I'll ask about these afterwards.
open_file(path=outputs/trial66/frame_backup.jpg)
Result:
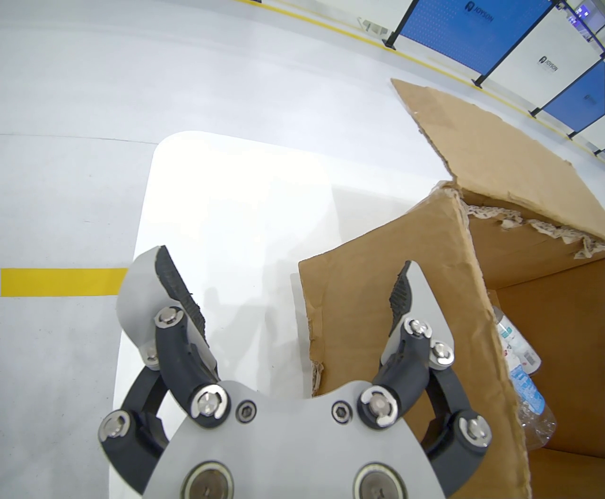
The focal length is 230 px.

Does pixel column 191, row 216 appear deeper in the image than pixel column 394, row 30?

Nope

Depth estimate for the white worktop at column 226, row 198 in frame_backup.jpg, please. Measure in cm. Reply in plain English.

The camera's distance to the white worktop at column 226, row 198 in frame_backup.jpg comes out to 25.3 centimeters.

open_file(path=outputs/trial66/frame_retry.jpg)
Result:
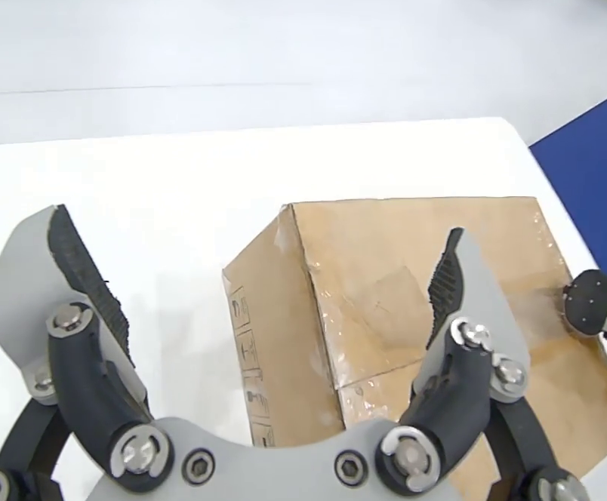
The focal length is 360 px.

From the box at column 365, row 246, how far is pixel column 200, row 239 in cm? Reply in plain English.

The distance of the box at column 365, row 246 from pixel column 200, row 239 is about 19.1 centimeters.

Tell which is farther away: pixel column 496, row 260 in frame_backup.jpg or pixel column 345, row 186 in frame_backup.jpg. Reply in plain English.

Of the two, pixel column 496, row 260 in frame_backup.jpg and pixel column 345, row 186 in frame_backup.jpg, the farther is pixel column 345, row 186 in frame_backup.jpg.

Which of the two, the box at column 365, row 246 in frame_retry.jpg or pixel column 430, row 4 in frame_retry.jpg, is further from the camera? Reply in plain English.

For the box at column 365, row 246 in frame_retry.jpg versus pixel column 430, row 4 in frame_retry.jpg, the deeper object is pixel column 430, row 4 in frame_retry.jpg.

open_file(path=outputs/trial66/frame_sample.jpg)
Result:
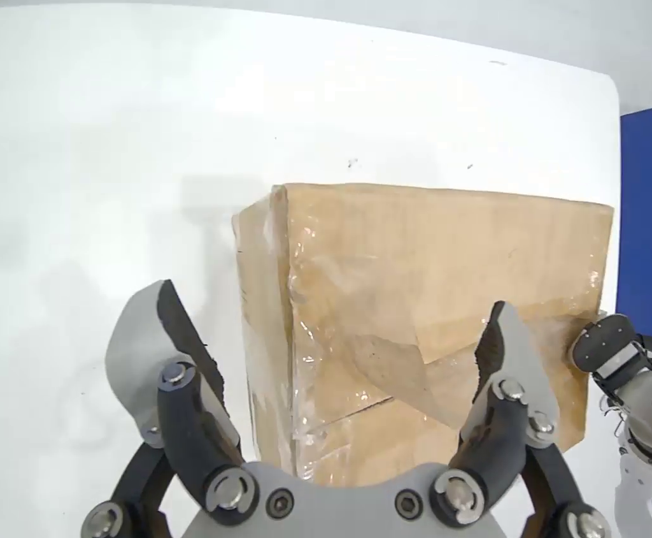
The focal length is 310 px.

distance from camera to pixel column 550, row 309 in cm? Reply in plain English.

Measured from the camera, pixel column 550, row 309 is 22.9 centimeters away.

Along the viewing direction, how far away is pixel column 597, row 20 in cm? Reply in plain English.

The depth of pixel column 597, row 20 is 162.0 centimeters.

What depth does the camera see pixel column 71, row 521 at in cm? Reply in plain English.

Relative to the camera, pixel column 71, row 521 sits at a depth of 23.5 centimeters.

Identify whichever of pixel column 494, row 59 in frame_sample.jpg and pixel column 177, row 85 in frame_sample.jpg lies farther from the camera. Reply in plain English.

Of the two, pixel column 494, row 59 in frame_sample.jpg and pixel column 177, row 85 in frame_sample.jpg, the farther is pixel column 494, row 59 in frame_sample.jpg.

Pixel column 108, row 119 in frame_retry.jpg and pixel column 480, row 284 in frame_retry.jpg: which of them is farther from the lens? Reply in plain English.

Seen from the camera, of pixel column 108, row 119 in frame_retry.jpg and pixel column 480, row 284 in frame_retry.jpg the further one is pixel column 108, row 119 in frame_retry.jpg.

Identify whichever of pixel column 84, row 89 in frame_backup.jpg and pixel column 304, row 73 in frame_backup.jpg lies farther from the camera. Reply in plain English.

Between pixel column 84, row 89 in frame_backup.jpg and pixel column 304, row 73 in frame_backup.jpg, the object deeper in the scene is pixel column 304, row 73 in frame_backup.jpg.

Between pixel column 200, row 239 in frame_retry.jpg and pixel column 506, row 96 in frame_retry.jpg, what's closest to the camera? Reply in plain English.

Of pixel column 200, row 239 in frame_retry.jpg and pixel column 506, row 96 in frame_retry.jpg, nearest the camera position is pixel column 200, row 239 in frame_retry.jpg.

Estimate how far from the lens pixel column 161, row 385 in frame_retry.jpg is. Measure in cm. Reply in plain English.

The range from the camera to pixel column 161, row 385 in frame_retry.jpg is 31.3 centimeters.

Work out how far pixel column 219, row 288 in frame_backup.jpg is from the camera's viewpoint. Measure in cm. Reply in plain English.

Pixel column 219, row 288 in frame_backup.jpg has a depth from the camera of 21.5 centimeters.

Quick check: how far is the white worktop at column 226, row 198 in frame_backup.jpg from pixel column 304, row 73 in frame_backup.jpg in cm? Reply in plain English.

Between the white worktop at column 226, row 198 in frame_backup.jpg and pixel column 304, row 73 in frame_backup.jpg, the distance is 182.1 centimeters.

